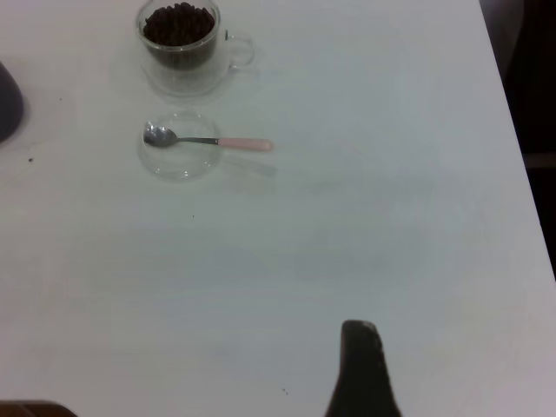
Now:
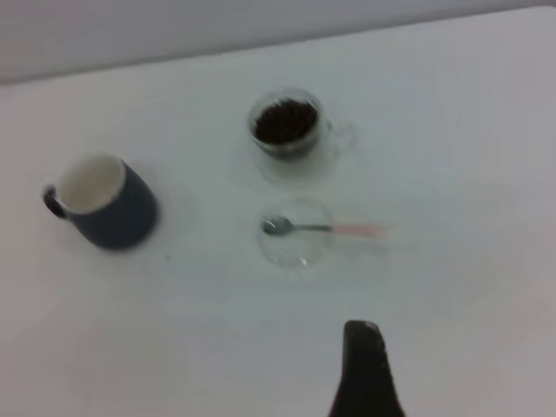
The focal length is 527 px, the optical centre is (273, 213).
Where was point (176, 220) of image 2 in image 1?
[46, 121]
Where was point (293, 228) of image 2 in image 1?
[177, 139]
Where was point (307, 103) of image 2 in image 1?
[204, 9]
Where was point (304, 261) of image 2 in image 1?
[186, 174]
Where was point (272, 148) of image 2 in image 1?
[161, 48]
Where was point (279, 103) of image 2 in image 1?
[173, 6]
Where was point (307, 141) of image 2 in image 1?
[201, 44]
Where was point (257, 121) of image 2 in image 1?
[147, 20]
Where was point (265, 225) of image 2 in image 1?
[146, 134]
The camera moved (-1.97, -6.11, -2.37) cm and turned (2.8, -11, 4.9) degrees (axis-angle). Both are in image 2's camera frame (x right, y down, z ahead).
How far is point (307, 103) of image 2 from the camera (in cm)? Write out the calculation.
Same point in image 1: (204, 9)
Lens distortion: small
Without the rotation = (204, 9) rotated by (-2.8, 11, -4.9) degrees = (290, 42)
Disparity in y = 42 - 103 = -61 px
Pixels from centre = 42 - 213 = -171 px
Depth = (focal length * move down - pixels from centre * move ahead) / disparity = (527 * (-6.11) - (-171) * (-2.37)) / (-61) = (-3219.97 - 405.27) / (-61) = -3625.24 / (-61) = 59.4 cm
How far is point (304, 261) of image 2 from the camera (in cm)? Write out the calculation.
Same point in image 1: (186, 174)
Lens distortion: small
Without the rotation = (186, 174) rotated by (-2.8, 11, -4.9) degrees = (286, 203)
Disparity in y = 203 - 261 = -58 px
Pixels from centre = 203 - 213 = -10 px
Depth = (focal length * move down - pixels from centre * move ahead) / disparity = (527 * (-6.11) - (-10) * (-2.37)) / (-58) = (-3219.97 - 23.7) / (-58) = -3243.67 / (-58) = 55.9 cm
